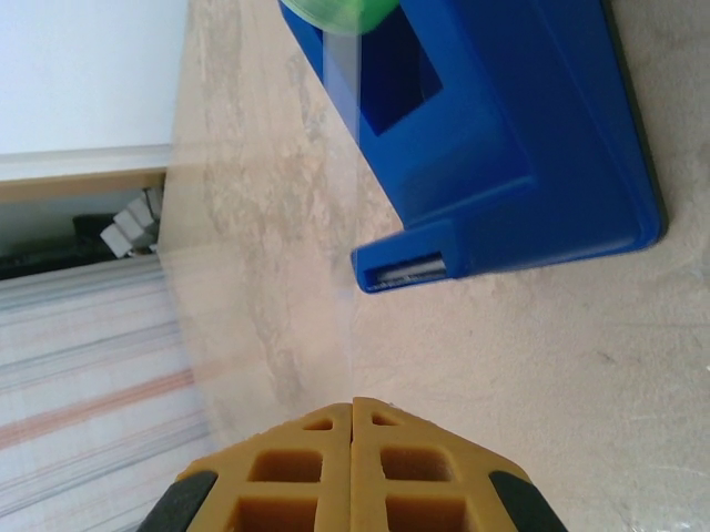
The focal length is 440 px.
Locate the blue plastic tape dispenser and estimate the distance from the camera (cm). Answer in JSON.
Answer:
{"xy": [523, 144], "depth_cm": 9.5}

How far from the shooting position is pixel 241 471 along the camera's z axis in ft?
0.211

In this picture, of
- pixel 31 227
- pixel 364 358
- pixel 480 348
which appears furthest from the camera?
pixel 31 227

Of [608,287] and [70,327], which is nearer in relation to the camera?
[608,287]

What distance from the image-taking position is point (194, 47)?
421 mm

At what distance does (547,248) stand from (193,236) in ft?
1.840

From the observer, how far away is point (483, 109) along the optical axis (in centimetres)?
9.6

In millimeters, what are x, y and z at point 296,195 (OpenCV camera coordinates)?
(-38, -46, 299)

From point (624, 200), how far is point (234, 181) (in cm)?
34.9

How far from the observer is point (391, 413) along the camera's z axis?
8.3cm

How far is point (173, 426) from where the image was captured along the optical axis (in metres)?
0.841

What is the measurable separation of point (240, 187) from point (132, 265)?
63.2 cm

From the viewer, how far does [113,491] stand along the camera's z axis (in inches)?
30.10

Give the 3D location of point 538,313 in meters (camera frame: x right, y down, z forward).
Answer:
(0.066, 0.018, 0.154)

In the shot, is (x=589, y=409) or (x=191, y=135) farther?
(x=191, y=135)

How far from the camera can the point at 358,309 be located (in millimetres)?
261

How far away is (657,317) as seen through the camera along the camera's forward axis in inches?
4.78

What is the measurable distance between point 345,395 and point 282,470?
0.232m
